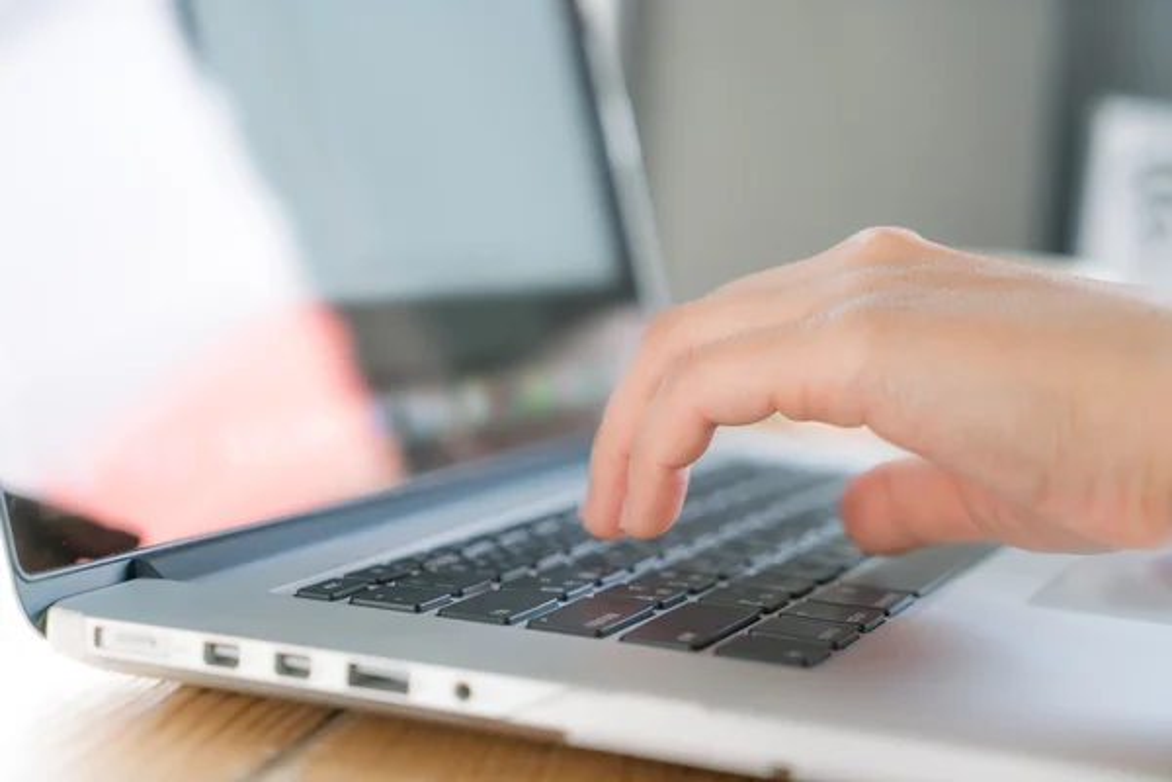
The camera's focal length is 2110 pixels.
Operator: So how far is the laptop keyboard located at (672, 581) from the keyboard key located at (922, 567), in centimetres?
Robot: About 6.0 cm
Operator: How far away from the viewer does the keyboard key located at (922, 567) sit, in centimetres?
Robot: About 45.5 cm
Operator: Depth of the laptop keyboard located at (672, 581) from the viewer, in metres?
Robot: About 0.431 m
